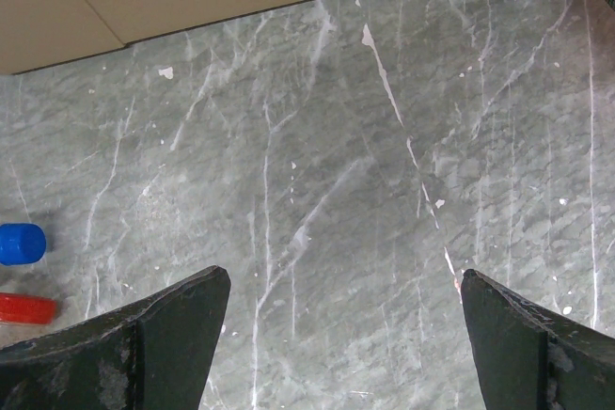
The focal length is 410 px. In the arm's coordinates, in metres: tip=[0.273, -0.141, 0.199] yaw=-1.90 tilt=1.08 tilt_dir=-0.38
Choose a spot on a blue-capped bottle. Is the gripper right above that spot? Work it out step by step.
Blue-capped bottle: at (13, 244)
Where the gripper would land: (329, 292)
Gap right in the picture: about -0.223 m
Gap up in the picture: about 0.026 m
Picture right, in the arm's axes = (cos(yaw), sin(yaw)) = (cos(-1.90), sin(-1.90)) = (-0.323, -0.946)
Picture up, in the arm's axes = (-sin(yaw), cos(yaw)) = (0.946, -0.323)
Move = gap right * picture right + gap up * picture up = -0.223 * (-0.323, -0.946) + 0.026 * (0.946, -0.323) = (0.097, 0.203) m
New position = tip + move = (0.273, -0.141) + (0.097, 0.203) = (0.370, 0.062) m
Distance to move = sqrt(0.097^2 + 0.203^2) = 0.225 m
Lined up (within 0.02 m)? 0.225 >= 0.02, so no
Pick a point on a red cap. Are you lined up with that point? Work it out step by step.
Red cap: at (7, 307)
Where the gripper would land: (329, 292)
Gap right in the picture: about -0.223 m
Gap up in the picture: about -0.017 m
Picture right, in the arm's axes = (cos(yaw), sin(yaw)) = (cos(-1.90), sin(-1.90)) = (-0.323, -0.946)
Picture up, in the arm's axes = (-sin(yaw), cos(yaw)) = (0.946, -0.323)
Move = gap right * picture right + gap up * picture up = -0.223 * (-0.323, -0.946) + (-0.017) * (0.946, -0.323) = (0.056, 0.216) m
New position = tip + move = (0.273, -0.141) + (0.056, 0.216) = (0.329, 0.075) m
Distance to move = sqrt(0.056^2 + 0.216^2) = 0.223 m
Lined up (within 0.02 m)? 0.223 >= 0.02, so no
